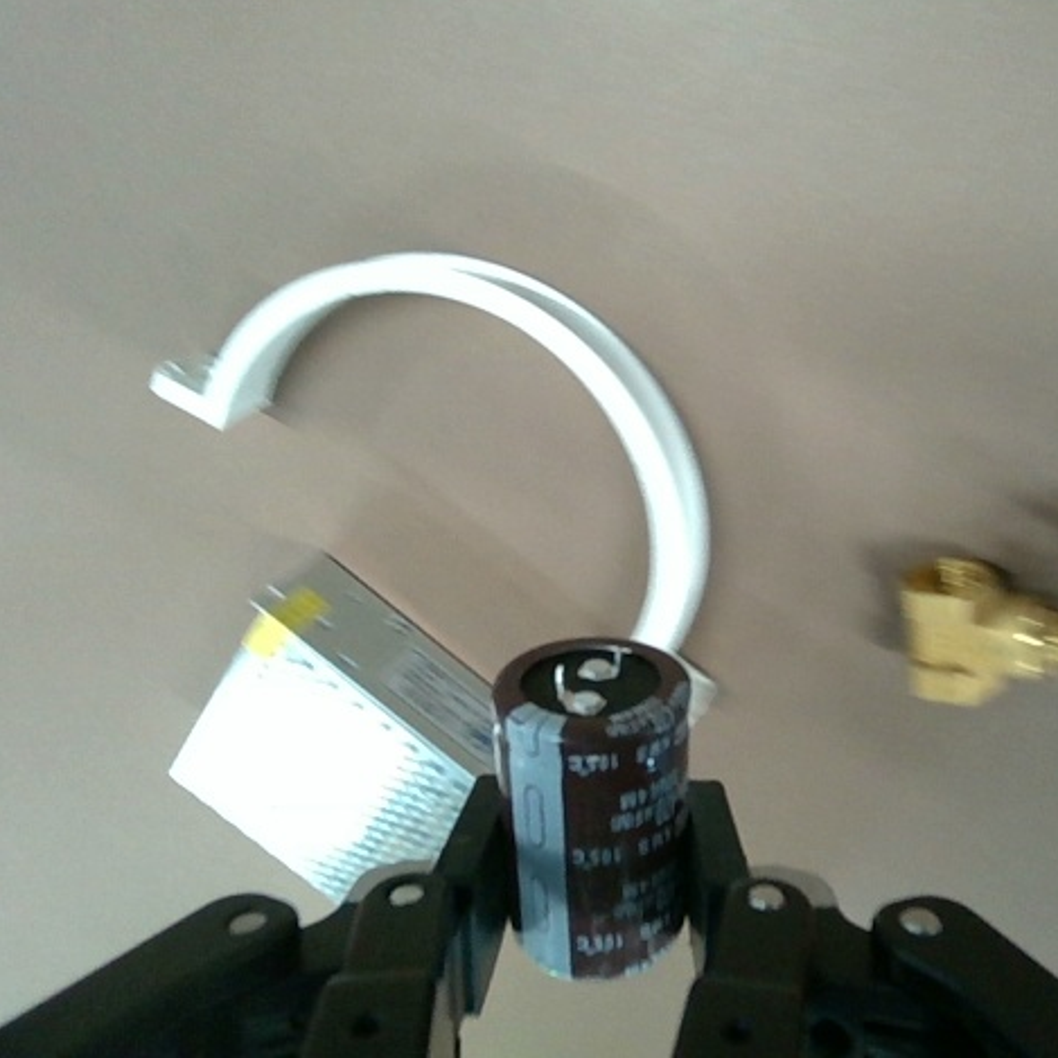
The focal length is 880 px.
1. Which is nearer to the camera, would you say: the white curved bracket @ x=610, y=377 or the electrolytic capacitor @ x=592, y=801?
The electrolytic capacitor.
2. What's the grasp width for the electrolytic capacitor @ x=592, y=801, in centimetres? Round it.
3cm
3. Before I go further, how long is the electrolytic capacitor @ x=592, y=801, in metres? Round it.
Somewhere around 0.05m.
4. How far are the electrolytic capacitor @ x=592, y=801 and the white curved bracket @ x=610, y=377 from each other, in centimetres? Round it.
Roughly 13cm.
